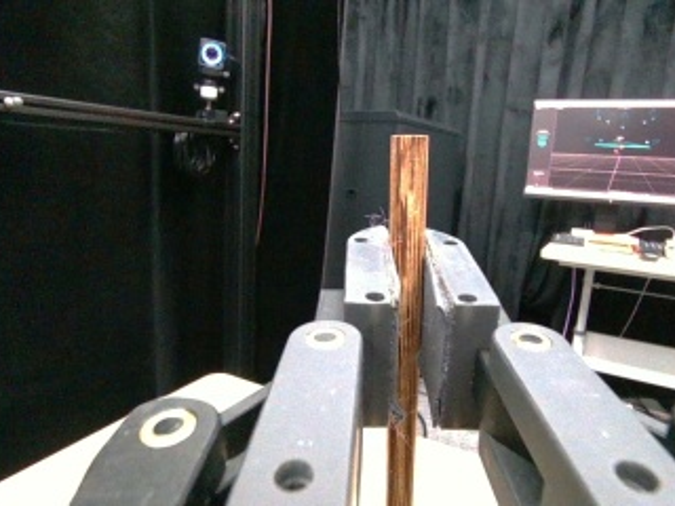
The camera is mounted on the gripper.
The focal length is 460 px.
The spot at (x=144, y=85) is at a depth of 50.7 in.
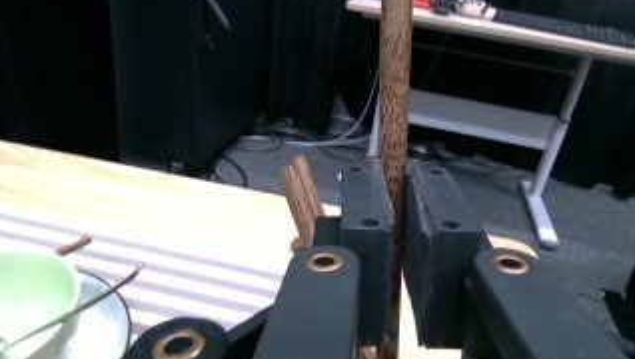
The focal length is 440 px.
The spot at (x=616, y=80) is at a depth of 67.3 in.
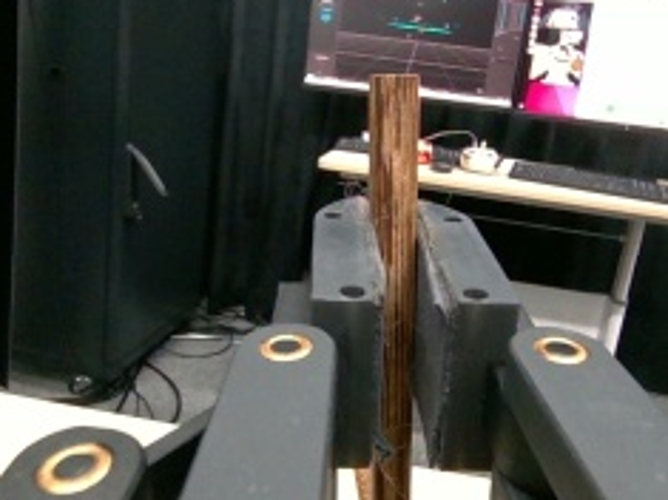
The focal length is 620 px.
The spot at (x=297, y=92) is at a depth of 79.2 in.
